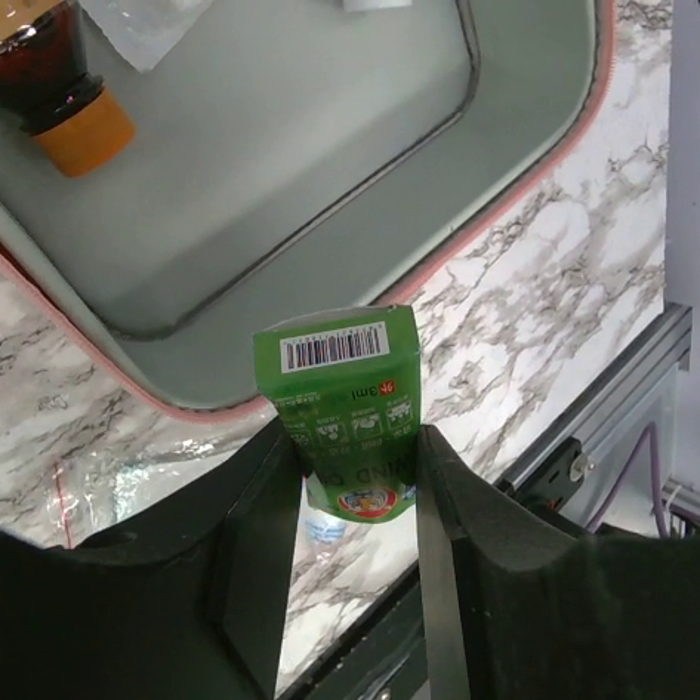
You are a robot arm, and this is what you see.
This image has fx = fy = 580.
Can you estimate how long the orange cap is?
about 27 mm
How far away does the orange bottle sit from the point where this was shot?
about 151 mm
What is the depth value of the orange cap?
about 177 mm
